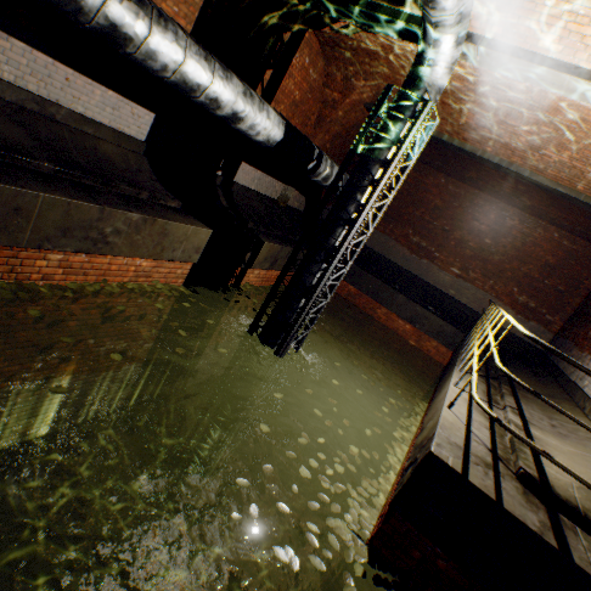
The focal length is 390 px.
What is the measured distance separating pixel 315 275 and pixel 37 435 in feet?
17.7

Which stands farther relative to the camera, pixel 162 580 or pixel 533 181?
pixel 533 181

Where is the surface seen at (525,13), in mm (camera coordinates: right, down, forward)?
(2822, -3464, 4830)

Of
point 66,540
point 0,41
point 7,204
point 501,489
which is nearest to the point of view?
point 501,489

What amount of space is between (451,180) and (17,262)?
14.4 meters

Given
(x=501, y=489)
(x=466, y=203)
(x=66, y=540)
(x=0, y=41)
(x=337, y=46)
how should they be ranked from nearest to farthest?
(x=501, y=489), (x=0, y=41), (x=66, y=540), (x=337, y=46), (x=466, y=203)

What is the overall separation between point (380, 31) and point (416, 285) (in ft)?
33.0

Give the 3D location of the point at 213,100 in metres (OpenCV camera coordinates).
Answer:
(-1.05, -2.49, 4.88)

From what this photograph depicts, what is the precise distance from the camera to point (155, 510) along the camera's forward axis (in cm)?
735

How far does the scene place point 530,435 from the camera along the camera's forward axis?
531 cm

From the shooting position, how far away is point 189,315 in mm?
8057

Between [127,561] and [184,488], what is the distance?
1.45 meters

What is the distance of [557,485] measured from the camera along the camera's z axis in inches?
162

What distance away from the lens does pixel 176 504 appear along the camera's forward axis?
773cm

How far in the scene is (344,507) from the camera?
9.02m

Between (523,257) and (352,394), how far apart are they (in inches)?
305

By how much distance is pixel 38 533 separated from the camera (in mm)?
5805

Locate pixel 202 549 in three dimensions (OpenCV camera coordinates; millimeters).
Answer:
(-1722, 4649, 7165)

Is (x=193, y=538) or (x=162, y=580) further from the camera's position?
(x=193, y=538)

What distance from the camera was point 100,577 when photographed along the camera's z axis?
5932 millimetres

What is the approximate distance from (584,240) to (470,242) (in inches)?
134

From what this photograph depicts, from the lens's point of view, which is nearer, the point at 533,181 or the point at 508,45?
the point at 508,45

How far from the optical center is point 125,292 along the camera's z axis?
618 cm
